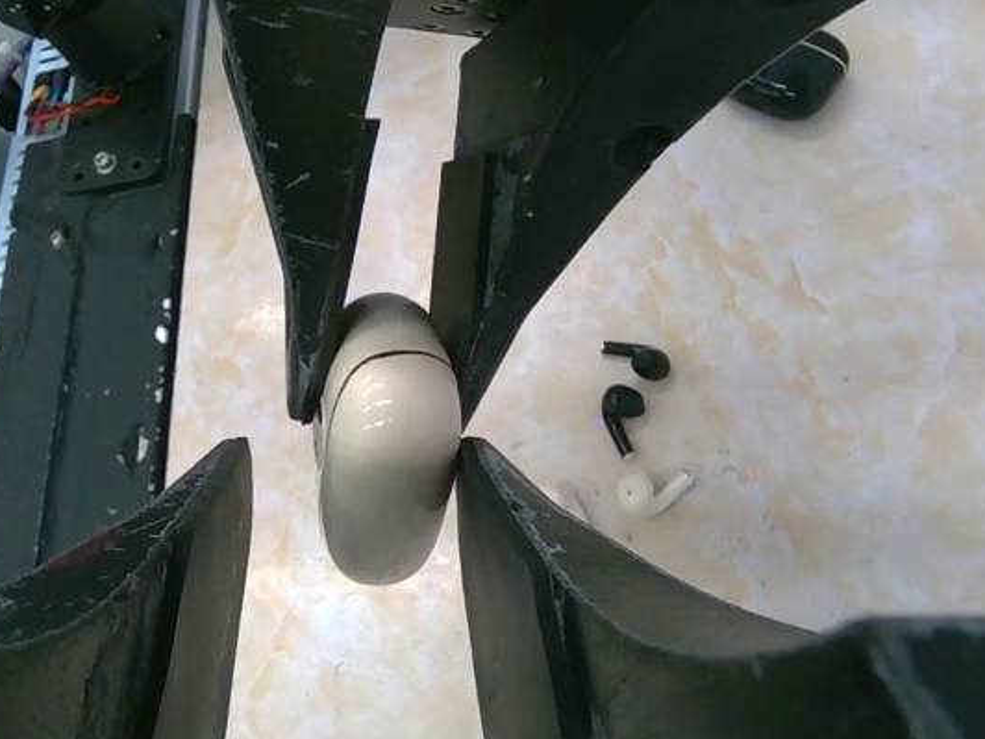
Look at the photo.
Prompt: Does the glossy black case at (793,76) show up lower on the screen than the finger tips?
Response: No.

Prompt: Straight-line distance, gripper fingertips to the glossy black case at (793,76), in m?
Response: I estimate 0.324 m.

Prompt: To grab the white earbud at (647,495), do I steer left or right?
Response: Right!

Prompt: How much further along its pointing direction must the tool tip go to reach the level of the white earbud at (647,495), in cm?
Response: 8.5 cm along the approach axis.

